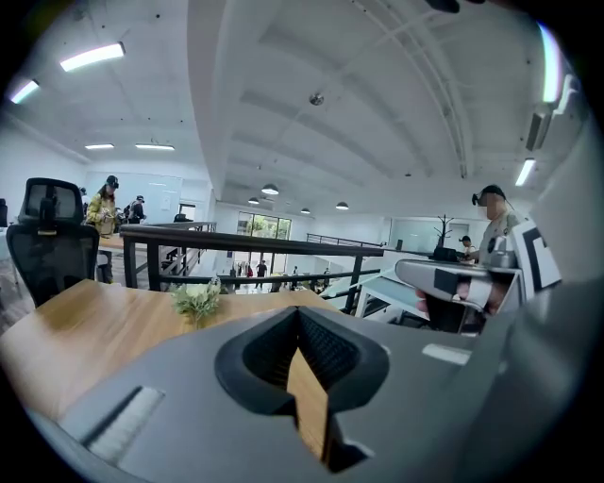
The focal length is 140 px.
For the small green plant at (197, 300) and the spot at pixel (317, 152), which is farther from the camera? Tell me briefly.
the spot at pixel (317, 152)
For the spot at pixel (403, 191) and the spot at pixel (408, 166), which is farther from the camera? Tell me briefly.
the spot at pixel (403, 191)
For the spot at pixel (271, 241) and the spot at pixel (310, 143), which is farther from the camera? Tell me briefly.
the spot at pixel (310, 143)
For the spot at pixel (276, 234) and the spot at pixel (286, 116), which is farther from the camera? Tell me briefly.
the spot at pixel (276, 234)
